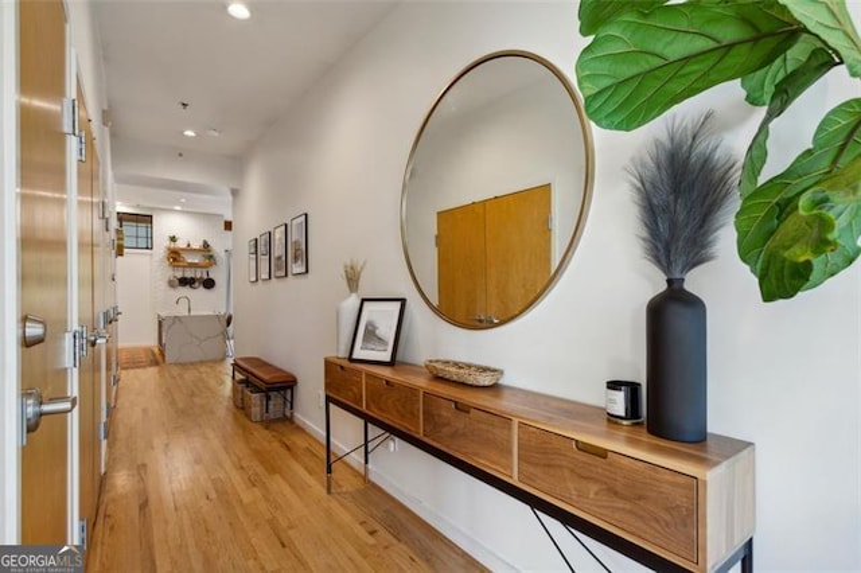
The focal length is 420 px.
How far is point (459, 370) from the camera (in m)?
1.836
